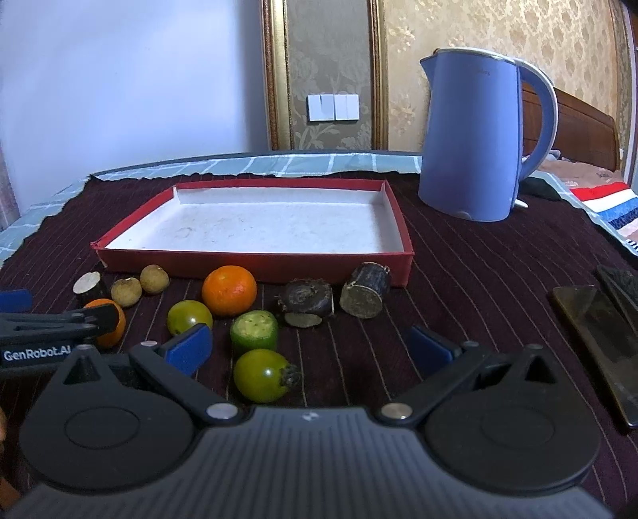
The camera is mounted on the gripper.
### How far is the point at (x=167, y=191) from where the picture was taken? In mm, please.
405

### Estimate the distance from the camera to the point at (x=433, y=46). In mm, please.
882

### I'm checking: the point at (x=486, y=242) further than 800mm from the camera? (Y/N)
N.

